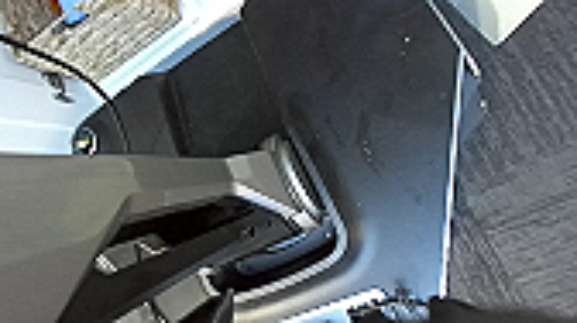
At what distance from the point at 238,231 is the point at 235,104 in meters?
0.30

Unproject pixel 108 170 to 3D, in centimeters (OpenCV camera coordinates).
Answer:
(-8.4, 0.3, 14.6)

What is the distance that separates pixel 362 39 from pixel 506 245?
21.02 inches

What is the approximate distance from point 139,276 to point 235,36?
47.8 centimetres

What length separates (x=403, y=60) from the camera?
1.271 ft

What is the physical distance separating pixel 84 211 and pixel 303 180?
255 millimetres

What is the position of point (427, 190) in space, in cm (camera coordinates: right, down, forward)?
(18.0, 3.2, 36.5)

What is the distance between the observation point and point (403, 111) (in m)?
0.38

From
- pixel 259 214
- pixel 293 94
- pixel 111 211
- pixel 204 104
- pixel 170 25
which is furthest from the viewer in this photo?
pixel 170 25

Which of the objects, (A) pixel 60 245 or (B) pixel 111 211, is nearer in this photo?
(A) pixel 60 245

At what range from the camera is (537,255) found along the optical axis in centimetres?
60.1

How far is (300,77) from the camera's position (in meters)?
0.43

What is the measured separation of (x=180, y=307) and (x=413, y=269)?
13.65 inches

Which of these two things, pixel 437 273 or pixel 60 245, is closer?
pixel 60 245

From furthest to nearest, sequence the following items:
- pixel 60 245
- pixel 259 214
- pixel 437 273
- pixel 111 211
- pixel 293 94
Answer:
pixel 293 94 > pixel 437 273 > pixel 259 214 > pixel 111 211 > pixel 60 245

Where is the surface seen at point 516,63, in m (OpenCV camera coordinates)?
(0.481, -0.205, 0.604)

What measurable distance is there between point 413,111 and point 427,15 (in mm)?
126

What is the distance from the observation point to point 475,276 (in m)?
0.64

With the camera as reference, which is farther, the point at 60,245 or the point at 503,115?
the point at 503,115

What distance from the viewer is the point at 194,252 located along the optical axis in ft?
0.62

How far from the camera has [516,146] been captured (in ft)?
1.99

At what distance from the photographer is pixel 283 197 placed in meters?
0.31

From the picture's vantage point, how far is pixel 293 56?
1.451 ft
